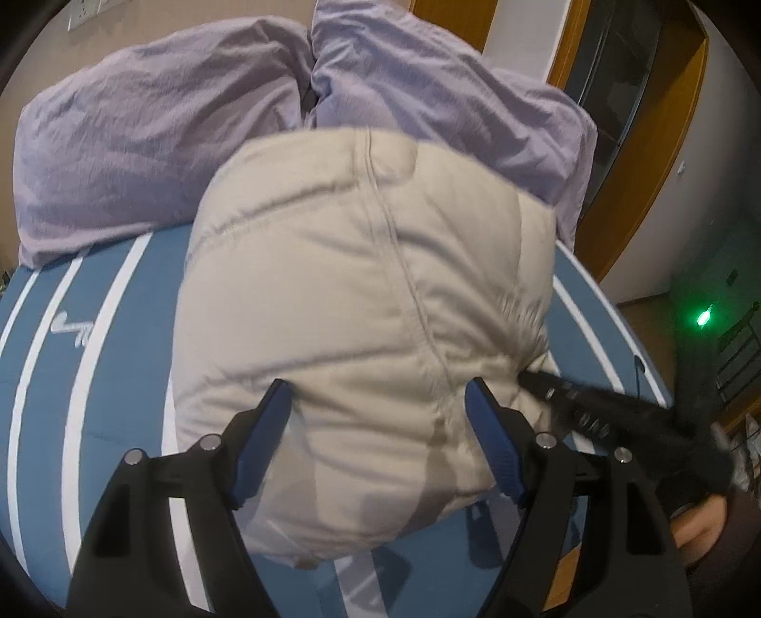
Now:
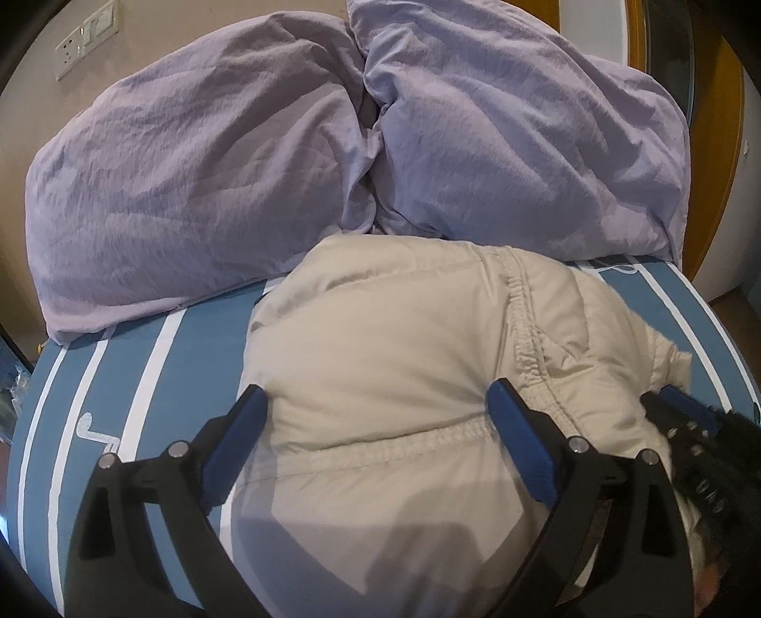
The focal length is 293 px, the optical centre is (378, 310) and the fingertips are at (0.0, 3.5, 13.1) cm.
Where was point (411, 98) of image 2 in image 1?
[338, 95]
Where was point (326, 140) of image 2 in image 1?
[276, 118]
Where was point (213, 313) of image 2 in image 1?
[175, 237]
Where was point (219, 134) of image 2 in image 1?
[205, 104]
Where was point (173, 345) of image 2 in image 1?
[142, 258]
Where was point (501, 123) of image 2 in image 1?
[400, 116]
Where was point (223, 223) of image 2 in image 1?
[196, 167]
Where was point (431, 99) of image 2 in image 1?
[352, 96]
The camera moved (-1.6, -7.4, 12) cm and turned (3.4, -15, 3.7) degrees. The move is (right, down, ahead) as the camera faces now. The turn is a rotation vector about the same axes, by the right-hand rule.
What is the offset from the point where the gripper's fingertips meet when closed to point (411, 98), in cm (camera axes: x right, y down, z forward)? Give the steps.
Match in image 1: (338, 95)
Lens distortion: too large to triangulate
Depth by eye ≈ 22.3 cm
Right of the camera ≈ 3.1 cm
Down from the camera ≈ -20.0 cm
From the fingertips = (right, down, depth) − fingertips = (3.1, -20.0, 22.3) − (0.0, 3.5, 13.1) = (3.1, -23.5, 9.2) cm
Is that point where the fingertips would close? no
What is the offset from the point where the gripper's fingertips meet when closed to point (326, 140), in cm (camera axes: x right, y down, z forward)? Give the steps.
Match in image 1: (276, 118)
Lens distortion: too large to triangulate
Depth by eye ≈ 26.5 cm
Right of the camera ≈ -5.4 cm
Down from the camera ≈ -17.6 cm
From the fingertips = (right, down, depth) − fingertips = (-5.4, -17.6, 26.5) − (0.0, 3.5, 13.1) = (-5.4, -21.1, 13.4) cm
Is that point where the fingertips would close? no
